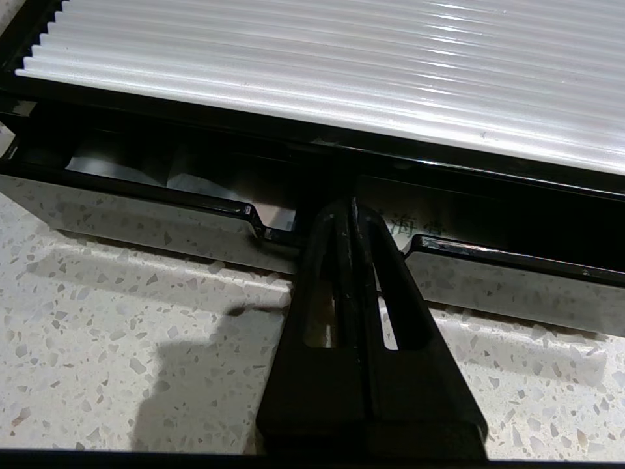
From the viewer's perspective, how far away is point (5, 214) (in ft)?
0.571

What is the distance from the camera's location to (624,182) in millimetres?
103

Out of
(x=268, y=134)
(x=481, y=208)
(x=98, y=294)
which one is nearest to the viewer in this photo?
(x=268, y=134)

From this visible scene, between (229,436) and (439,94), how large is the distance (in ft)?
0.414

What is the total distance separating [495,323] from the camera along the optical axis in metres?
0.156

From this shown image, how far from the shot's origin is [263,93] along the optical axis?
11.4cm

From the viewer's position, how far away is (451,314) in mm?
157

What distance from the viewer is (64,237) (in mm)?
170

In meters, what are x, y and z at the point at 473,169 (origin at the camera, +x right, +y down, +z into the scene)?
(0.040, -0.016, 0.105)

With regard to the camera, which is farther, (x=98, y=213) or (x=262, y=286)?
(x=262, y=286)

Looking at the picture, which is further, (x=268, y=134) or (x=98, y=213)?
(x=98, y=213)

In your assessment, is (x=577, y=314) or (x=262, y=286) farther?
(x=262, y=286)

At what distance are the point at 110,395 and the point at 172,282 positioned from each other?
0.147 ft

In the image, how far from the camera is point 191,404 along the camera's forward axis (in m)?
0.145

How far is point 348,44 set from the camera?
0.396ft

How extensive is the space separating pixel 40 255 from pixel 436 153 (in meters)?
0.155

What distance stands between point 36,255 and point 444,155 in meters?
0.158

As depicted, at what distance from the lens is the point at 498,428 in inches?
5.59

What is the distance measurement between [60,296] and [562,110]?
0.180 m

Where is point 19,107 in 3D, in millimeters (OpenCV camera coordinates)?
(-84, -36, 120)

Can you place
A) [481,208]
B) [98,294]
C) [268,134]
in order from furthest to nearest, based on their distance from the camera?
[98,294] > [481,208] > [268,134]

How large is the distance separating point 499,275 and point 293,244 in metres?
0.058

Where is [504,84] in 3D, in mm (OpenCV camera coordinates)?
(53, -41, 115)
